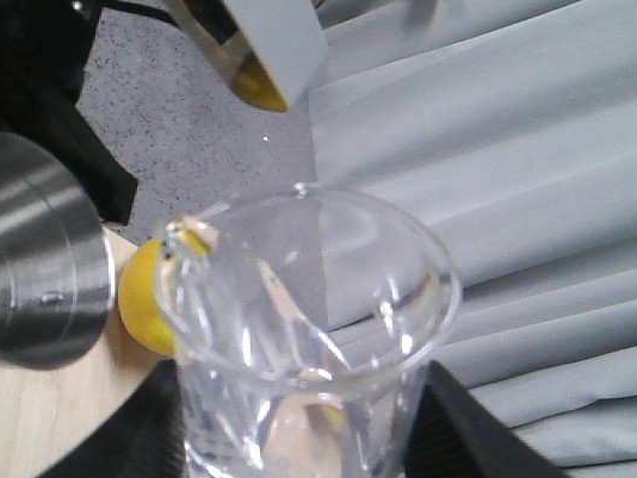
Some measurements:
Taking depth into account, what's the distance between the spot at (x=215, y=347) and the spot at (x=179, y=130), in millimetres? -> approximately 413 millimeters
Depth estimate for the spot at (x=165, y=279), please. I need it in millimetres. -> approximately 166 millimeters
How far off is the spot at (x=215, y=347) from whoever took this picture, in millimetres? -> approximately 129 millimeters
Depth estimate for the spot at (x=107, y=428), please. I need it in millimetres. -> approximately 87 millimeters
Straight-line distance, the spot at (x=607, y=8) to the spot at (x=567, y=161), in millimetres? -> approximately 182 millimeters
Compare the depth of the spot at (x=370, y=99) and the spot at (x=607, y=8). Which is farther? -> the spot at (x=370, y=99)
